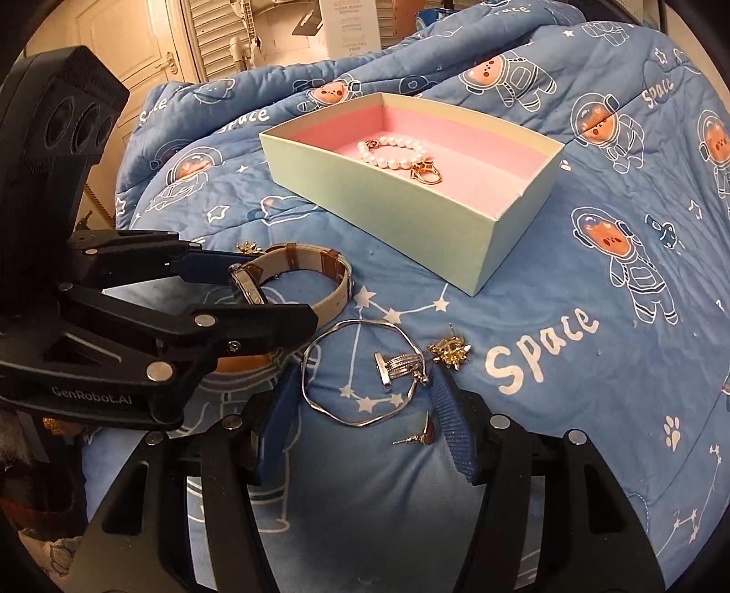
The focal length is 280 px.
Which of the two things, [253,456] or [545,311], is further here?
[545,311]

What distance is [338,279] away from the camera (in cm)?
14.8

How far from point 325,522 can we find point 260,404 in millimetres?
51

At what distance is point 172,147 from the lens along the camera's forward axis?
10.74 inches

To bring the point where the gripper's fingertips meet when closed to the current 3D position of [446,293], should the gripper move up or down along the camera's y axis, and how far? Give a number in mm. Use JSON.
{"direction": "up", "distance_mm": 37}

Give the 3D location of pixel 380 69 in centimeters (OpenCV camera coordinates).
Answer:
(2.0, -28.1, 26.7)

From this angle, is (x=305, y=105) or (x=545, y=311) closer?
(x=545, y=311)

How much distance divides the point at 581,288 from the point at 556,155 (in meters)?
0.092

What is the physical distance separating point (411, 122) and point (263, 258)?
21.7 centimetres

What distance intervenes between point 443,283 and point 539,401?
0.076 meters

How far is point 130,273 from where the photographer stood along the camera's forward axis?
4.20 inches

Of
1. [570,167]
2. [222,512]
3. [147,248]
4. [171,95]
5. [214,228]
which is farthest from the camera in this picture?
[171,95]

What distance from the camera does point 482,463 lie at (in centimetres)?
6.3

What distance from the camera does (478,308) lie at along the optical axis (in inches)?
5.13

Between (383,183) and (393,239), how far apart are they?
34 mm

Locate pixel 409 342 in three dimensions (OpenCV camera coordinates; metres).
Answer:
(0.020, 0.021, 0.124)

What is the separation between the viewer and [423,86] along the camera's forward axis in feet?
0.922

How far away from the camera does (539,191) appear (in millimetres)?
141

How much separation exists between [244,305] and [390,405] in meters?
0.068

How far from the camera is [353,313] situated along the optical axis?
136 millimetres

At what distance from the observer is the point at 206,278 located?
5.35 inches

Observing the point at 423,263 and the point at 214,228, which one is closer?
the point at 423,263

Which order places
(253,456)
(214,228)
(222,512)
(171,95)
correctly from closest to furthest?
1. (222,512)
2. (253,456)
3. (214,228)
4. (171,95)

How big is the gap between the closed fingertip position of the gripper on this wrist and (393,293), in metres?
0.041

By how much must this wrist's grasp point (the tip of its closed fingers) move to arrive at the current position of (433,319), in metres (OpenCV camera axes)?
(0.032, -0.025, 0.000)

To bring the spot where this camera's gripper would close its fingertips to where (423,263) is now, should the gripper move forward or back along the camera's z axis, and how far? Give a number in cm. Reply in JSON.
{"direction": "forward", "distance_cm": 1.9}

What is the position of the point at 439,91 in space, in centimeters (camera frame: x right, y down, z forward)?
(9.1, -24.8, 26.9)
